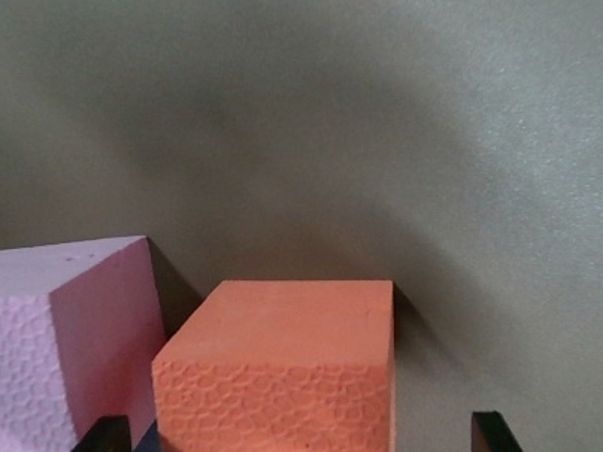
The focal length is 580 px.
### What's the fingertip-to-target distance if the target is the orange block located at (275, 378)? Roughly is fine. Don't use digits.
Four centimetres.

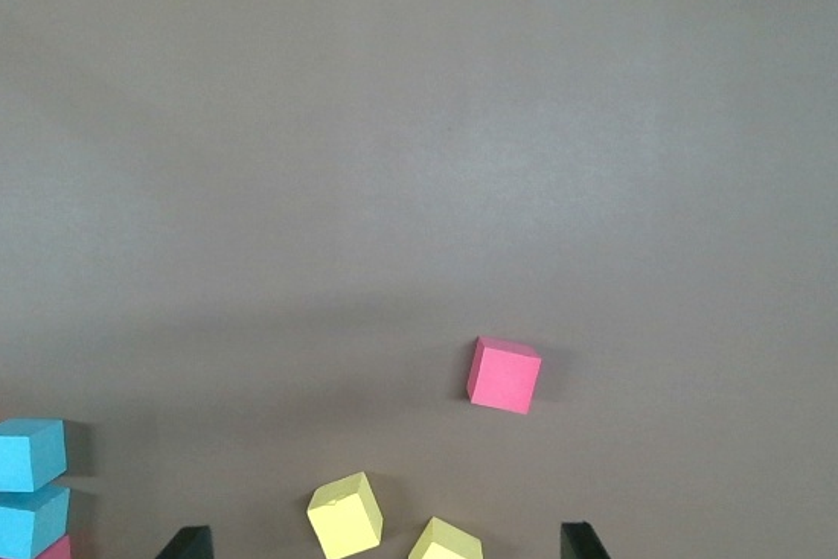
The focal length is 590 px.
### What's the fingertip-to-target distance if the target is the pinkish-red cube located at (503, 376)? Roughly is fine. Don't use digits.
Forty-four centimetres.

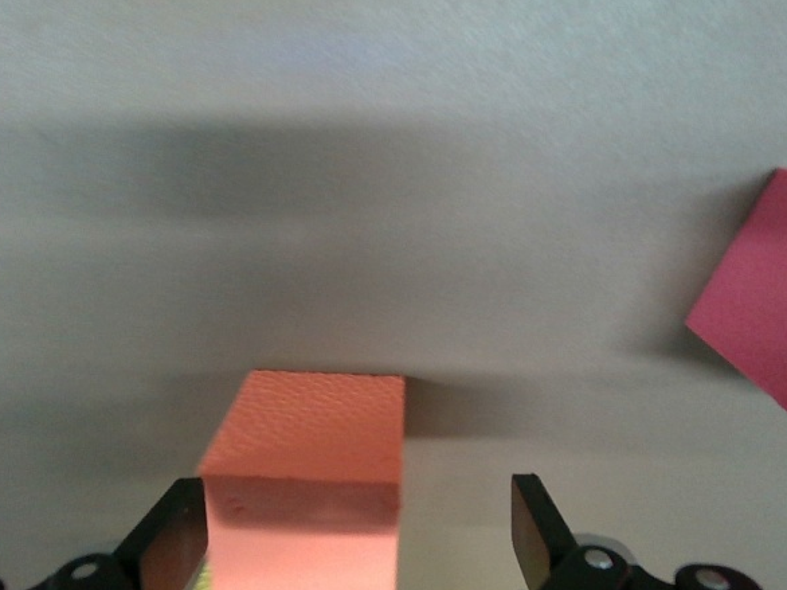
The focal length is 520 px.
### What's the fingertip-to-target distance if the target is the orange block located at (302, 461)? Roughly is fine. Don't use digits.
Two centimetres.

